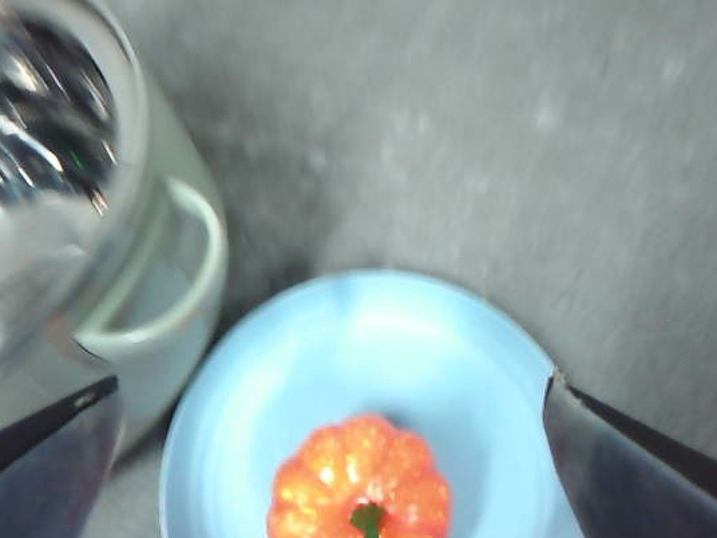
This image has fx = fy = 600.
(1) Would the lid at (23,117) be cut away before the middle if you cropped the photo bit by bit from its right side?
Solution: no
(2) Which edge of the image, right or left, is the lid at (23,117) closer to than the gripper is?
Solution: left
